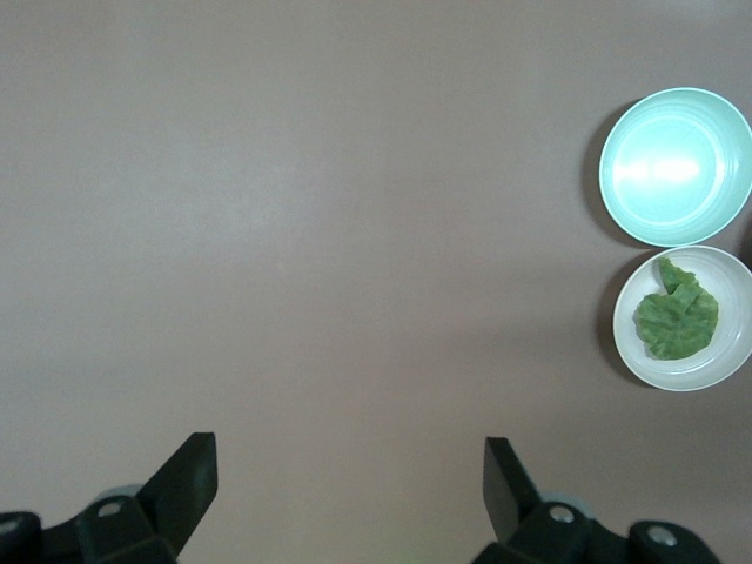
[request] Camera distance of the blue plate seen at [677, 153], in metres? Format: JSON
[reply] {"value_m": 0.591}
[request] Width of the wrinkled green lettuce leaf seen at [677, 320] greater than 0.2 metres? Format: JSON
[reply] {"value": false}
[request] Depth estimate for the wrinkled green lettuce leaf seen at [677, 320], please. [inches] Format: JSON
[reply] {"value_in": 24.1}
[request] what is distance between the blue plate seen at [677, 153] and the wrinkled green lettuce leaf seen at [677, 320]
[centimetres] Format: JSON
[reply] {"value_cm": 22.2}
